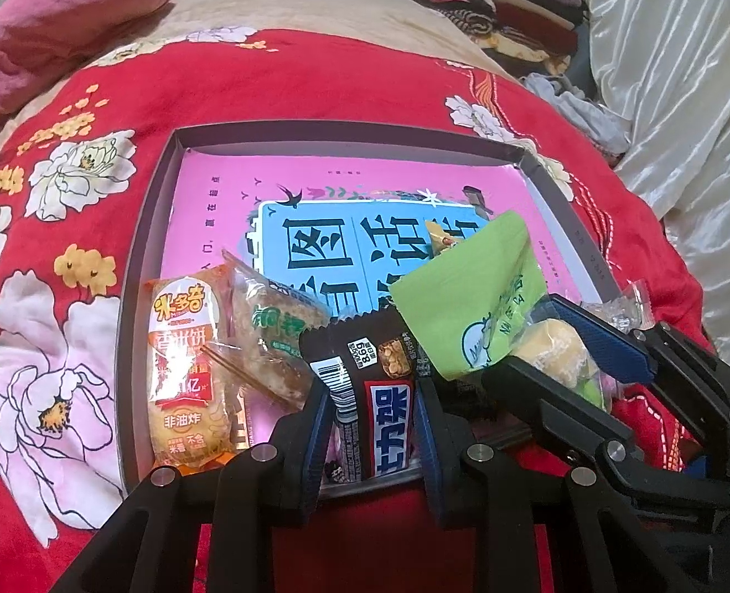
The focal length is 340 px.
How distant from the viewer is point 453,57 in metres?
0.557

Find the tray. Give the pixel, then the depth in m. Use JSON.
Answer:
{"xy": [145, 231], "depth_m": 0.154}

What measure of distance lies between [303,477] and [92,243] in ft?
0.576

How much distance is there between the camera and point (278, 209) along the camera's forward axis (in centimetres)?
20.9

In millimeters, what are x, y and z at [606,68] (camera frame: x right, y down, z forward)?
(1177, -1135, 1077)

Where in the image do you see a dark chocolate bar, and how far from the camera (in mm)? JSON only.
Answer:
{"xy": [369, 392], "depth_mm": 107}

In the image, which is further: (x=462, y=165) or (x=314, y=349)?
(x=462, y=165)

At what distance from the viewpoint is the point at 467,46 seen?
64.6 cm

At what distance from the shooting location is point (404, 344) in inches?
4.47

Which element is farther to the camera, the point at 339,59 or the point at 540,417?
the point at 339,59

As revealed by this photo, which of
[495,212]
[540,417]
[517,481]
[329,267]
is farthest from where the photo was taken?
[495,212]

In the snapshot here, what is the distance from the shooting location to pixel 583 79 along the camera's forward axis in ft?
3.871

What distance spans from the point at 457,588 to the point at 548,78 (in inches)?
68.75

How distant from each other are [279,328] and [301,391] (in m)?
0.026

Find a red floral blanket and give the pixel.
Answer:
(51, 309)

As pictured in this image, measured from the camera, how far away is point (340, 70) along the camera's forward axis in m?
0.357

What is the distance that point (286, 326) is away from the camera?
0.132 m

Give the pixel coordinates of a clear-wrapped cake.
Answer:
(273,342)

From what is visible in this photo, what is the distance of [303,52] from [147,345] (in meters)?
0.430

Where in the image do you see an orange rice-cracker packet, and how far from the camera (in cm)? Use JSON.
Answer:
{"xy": [187, 364], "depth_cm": 12.3}

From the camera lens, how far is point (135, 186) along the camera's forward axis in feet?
0.621

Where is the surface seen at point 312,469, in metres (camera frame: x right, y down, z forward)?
(-0.014, 0.044, 0.078)
